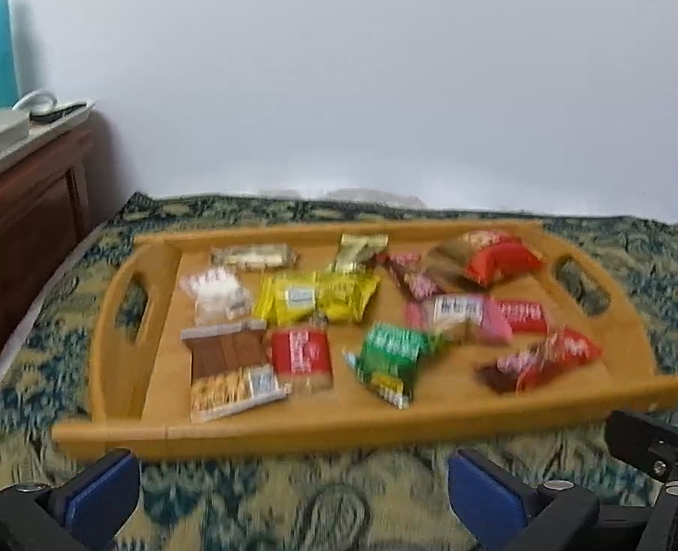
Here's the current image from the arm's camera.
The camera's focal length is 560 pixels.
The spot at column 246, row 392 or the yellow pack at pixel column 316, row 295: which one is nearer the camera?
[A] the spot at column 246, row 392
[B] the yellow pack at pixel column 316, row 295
[A]
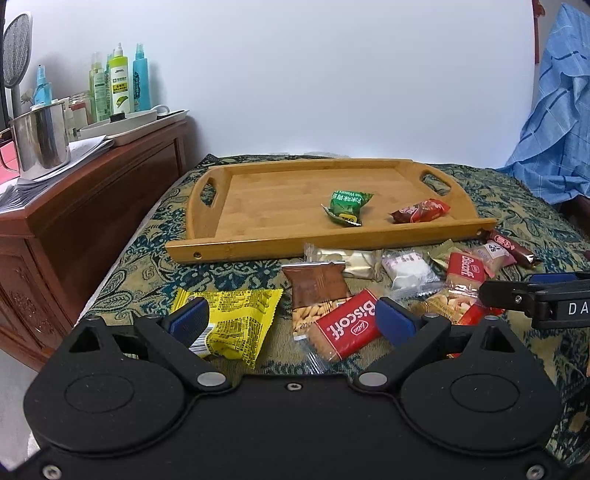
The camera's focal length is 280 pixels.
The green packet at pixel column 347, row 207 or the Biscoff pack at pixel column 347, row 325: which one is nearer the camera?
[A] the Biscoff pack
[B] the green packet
[A]
